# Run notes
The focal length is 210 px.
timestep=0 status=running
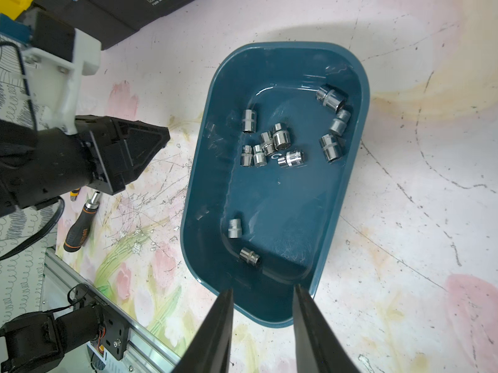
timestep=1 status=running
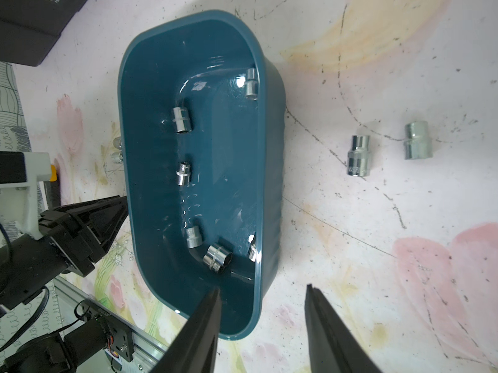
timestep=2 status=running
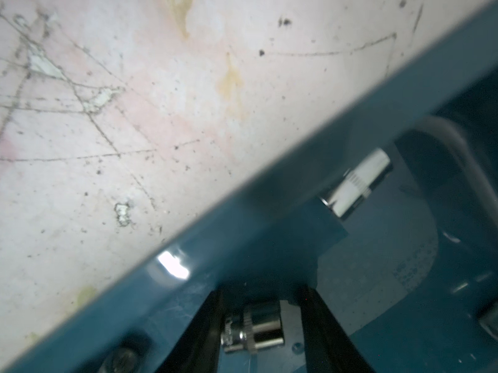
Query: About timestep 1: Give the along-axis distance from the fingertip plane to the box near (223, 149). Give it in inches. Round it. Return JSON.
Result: {"answer_in": 6}
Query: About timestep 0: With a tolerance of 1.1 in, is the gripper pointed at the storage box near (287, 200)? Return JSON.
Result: {"answer": false}
